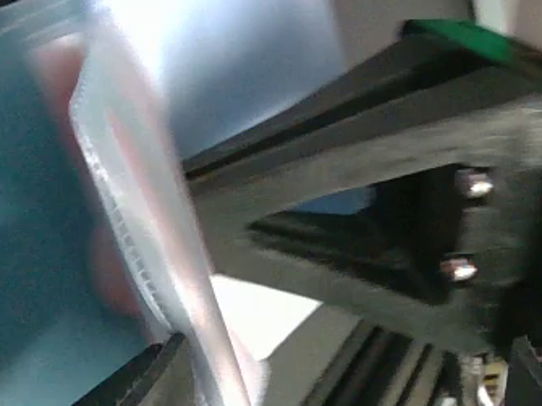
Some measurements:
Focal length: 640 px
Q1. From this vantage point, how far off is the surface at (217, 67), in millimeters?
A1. The distance between the lens and the surface at (217, 67) is 165 mm.

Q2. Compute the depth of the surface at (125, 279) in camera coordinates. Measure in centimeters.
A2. Measured from the camera, the surface at (125, 279) is 14 cm away.

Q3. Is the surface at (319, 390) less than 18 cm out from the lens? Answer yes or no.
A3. No.

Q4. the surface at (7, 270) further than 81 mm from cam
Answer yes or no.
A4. Yes.

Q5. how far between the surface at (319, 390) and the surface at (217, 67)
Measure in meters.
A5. The 3D distance between the surface at (319, 390) and the surface at (217, 67) comes to 0.13 m.

